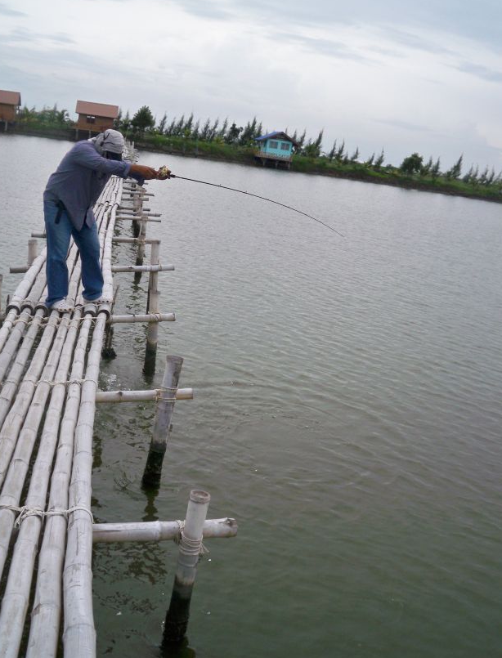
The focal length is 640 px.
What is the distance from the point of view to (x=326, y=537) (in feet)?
21.5

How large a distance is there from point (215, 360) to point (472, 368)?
5.24 meters

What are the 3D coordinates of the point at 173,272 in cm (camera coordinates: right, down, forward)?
(-198, -145, 1644)

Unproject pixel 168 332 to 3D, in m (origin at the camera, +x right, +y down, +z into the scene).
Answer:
(-1.52, 0.06, 11.76)

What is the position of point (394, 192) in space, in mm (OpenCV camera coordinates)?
(16477, -15678, 73465)

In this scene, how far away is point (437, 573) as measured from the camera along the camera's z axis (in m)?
6.27

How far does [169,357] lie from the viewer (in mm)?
5982

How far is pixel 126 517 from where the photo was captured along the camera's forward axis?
6.28m

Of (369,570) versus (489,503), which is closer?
(369,570)

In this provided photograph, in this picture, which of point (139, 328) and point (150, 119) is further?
point (150, 119)

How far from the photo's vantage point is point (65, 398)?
5.73 metres

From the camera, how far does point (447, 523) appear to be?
7.15 metres

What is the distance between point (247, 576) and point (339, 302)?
1078cm

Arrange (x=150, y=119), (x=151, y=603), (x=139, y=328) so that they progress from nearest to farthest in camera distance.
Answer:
(x=151, y=603), (x=139, y=328), (x=150, y=119)

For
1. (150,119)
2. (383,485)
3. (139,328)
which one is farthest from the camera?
(150,119)

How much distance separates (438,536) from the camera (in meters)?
6.89

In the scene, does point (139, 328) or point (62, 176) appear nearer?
point (62, 176)

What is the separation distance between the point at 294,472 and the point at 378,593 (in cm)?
206

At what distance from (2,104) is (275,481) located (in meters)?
62.5

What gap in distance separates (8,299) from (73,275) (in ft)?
5.09

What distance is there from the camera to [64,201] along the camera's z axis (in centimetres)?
712

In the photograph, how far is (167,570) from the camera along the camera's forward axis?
5.62 metres

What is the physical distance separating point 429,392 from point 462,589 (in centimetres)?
509
